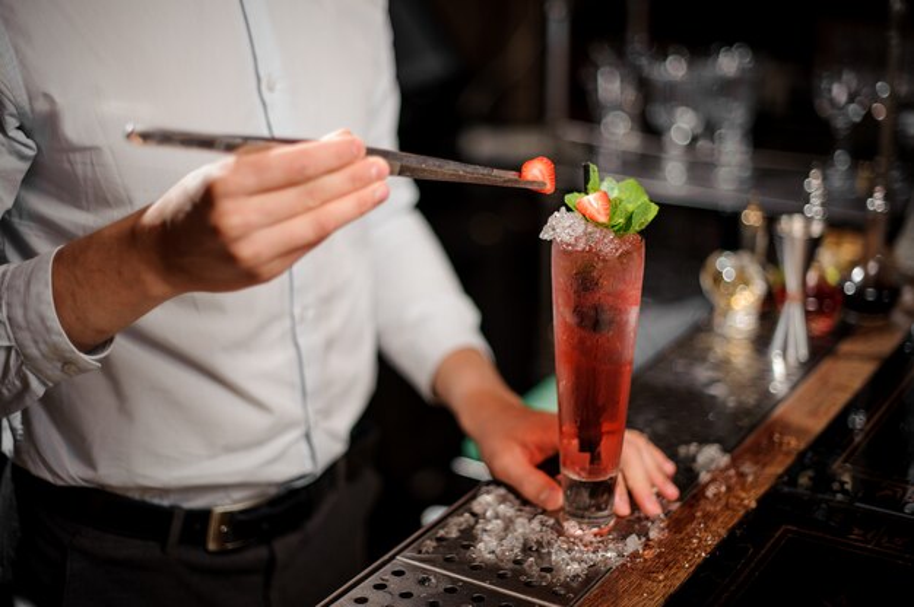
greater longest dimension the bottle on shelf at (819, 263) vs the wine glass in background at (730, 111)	The wine glass in background.
